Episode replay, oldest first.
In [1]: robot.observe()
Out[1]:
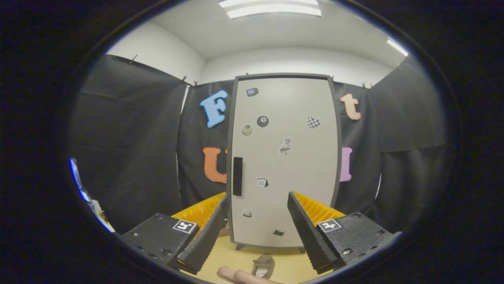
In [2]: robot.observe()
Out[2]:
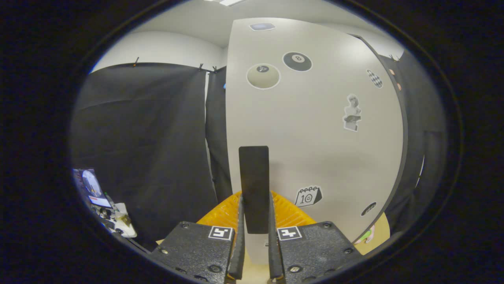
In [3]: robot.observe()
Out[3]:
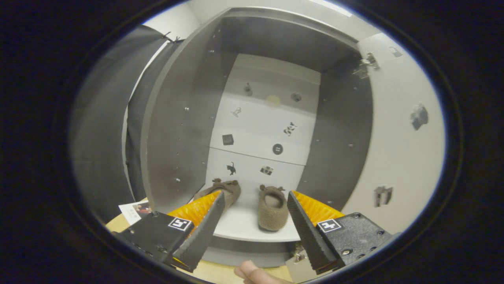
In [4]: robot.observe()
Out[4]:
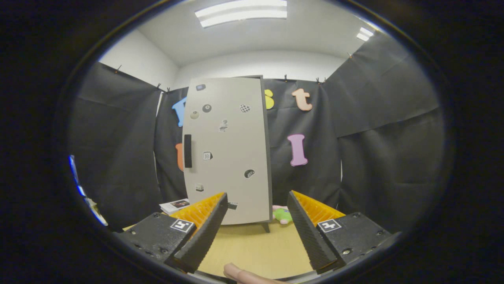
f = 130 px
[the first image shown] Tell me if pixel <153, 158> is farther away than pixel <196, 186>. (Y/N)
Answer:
N
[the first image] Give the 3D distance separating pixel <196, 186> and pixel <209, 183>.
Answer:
14.7 cm
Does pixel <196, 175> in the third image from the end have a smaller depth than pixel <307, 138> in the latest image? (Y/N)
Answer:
Y
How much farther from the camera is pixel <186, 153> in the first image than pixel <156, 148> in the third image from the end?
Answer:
34.8 cm
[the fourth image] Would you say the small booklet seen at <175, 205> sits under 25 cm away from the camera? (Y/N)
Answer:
N
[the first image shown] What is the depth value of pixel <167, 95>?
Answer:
86.8 cm
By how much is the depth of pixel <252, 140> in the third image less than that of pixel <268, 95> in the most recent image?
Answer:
76.2 cm
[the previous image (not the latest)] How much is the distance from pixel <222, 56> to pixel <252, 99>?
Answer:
19.5 cm
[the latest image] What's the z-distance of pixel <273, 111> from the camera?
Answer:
114.5 cm
